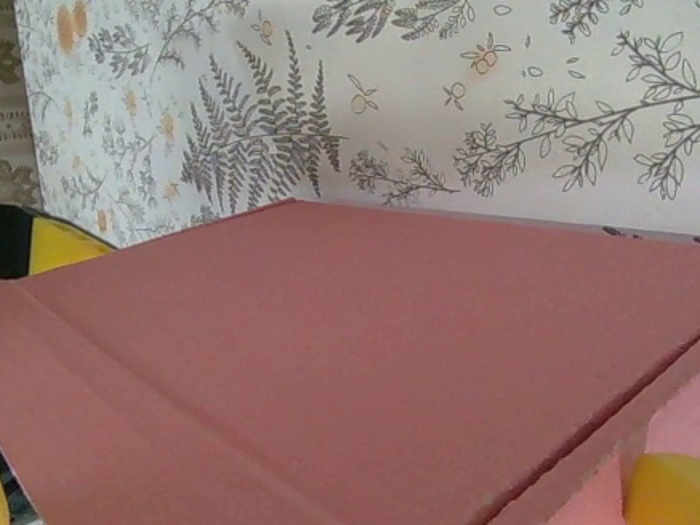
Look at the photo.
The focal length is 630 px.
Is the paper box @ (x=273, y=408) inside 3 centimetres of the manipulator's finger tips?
yep

